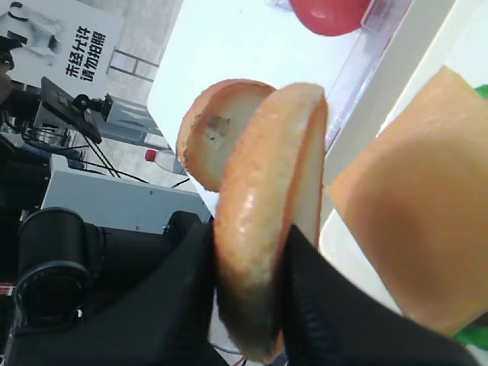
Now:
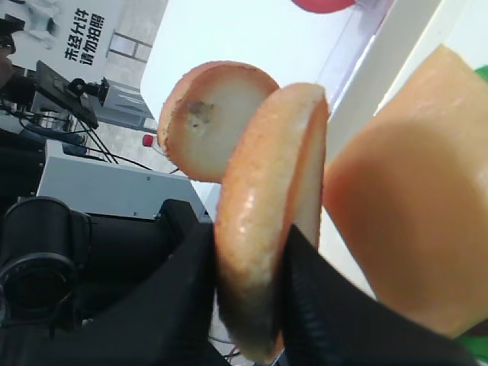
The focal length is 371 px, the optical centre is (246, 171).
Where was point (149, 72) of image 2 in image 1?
[156, 88]
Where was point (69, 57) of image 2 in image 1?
[70, 73]
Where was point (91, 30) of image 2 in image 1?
[92, 47]
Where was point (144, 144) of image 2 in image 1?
[146, 159]
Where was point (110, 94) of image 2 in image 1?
[114, 110]
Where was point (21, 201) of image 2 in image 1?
[34, 212]
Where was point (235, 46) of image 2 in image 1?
[244, 65]
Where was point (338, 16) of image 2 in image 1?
[346, 39]
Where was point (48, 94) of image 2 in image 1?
[53, 109]
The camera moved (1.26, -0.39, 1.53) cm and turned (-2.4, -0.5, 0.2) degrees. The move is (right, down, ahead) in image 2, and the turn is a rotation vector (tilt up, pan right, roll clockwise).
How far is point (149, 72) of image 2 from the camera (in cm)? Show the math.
Same point in image 1: (156, 88)
Lens distortion: small
With the camera's turn undone = (156, 88) rotated by (2.4, 0.5, -0.2) degrees = (158, 72)
Parallax in x = 158 - 149 = 9 px, too small to triangulate
Depth by eye ≈ 60.9 cm
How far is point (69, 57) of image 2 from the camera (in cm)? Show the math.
Same point in image 1: (70, 73)
Lens distortion: small
With the camera's turn undone = (70, 73) rotated by (2.4, 0.5, -0.2) degrees = (71, 57)
Parallax in x = 71 - 69 = 2 px, too small to triangulate
Depth by eye ≈ 275.6 cm
